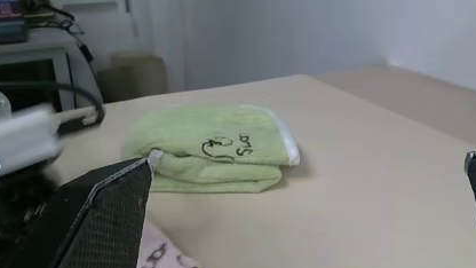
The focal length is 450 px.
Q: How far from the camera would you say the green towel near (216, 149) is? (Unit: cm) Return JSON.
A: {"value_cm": 43.3}
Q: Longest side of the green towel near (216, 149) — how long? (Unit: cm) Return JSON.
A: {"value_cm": 16.8}
